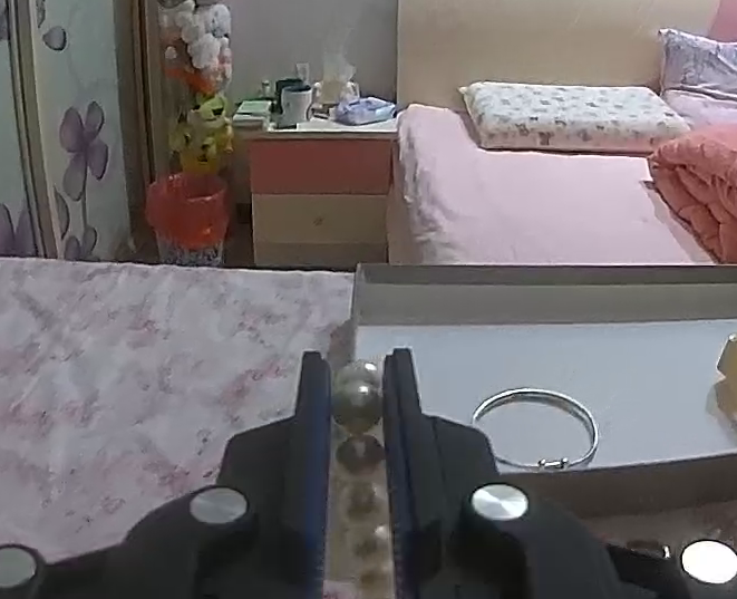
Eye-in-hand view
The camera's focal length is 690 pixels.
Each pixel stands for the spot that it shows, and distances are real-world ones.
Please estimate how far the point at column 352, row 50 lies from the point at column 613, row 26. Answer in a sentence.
Between the point at column 352, row 50 and the point at column 613, row 26, the distance is 0.91 m.
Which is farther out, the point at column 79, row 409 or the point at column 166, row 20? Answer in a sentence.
Given the point at column 79, row 409 and the point at column 166, row 20, the farther one from the lens is the point at column 166, row 20.
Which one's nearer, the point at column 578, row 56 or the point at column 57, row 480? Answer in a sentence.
Comparing how far the point at column 578, row 56 and the point at column 57, row 480 are from the camera, the nearer is the point at column 57, row 480.
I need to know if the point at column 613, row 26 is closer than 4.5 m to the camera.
yes
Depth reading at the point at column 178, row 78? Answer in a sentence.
Relative to the camera, the point at column 178, row 78 sits at a depth of 2.06 m.
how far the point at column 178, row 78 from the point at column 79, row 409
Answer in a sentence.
The 3D distance between the point at column 178, row 78 and the point at column 79, row 409 comes to 1.91 m.
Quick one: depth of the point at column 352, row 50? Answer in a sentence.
From the lens, the point at column 352, row 50 is about 2.22 m away.
